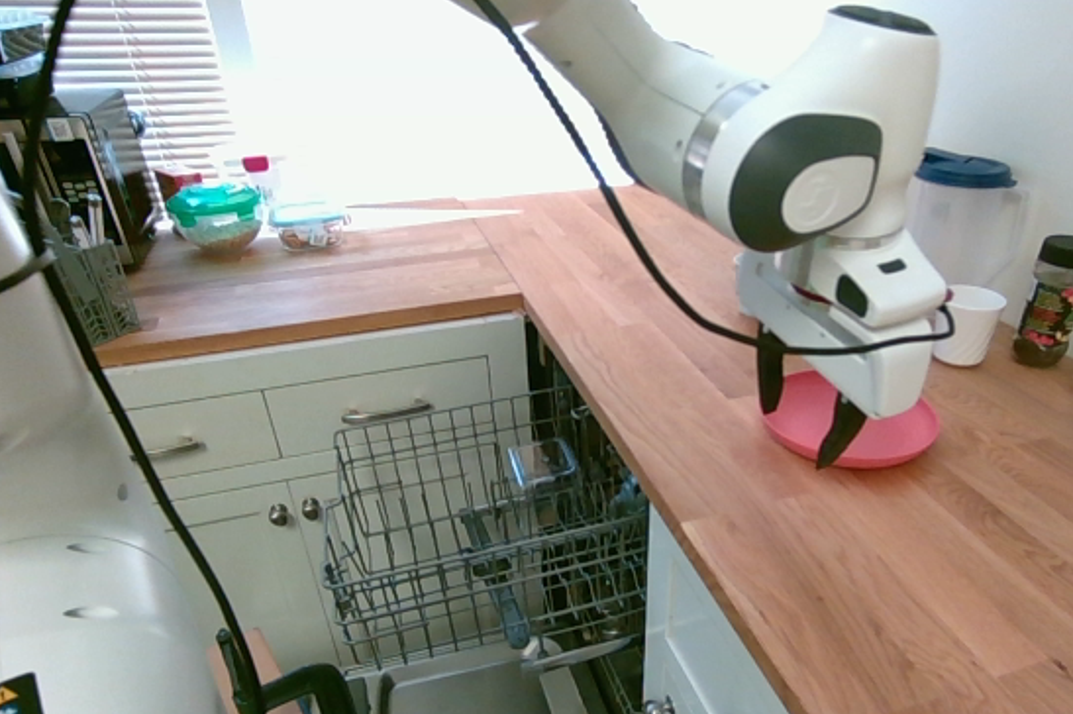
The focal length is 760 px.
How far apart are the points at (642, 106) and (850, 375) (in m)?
0.25
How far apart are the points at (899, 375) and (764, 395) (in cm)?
18.6
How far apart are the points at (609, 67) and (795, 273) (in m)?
0.20
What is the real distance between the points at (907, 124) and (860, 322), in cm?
13.0
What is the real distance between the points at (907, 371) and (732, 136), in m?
0.21
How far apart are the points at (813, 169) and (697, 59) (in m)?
0.12
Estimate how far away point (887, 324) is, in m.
0.53
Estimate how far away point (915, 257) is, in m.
0.54
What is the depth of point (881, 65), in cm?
45.0
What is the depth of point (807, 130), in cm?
43.2
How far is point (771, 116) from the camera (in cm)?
43.4
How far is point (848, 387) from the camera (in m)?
0.58
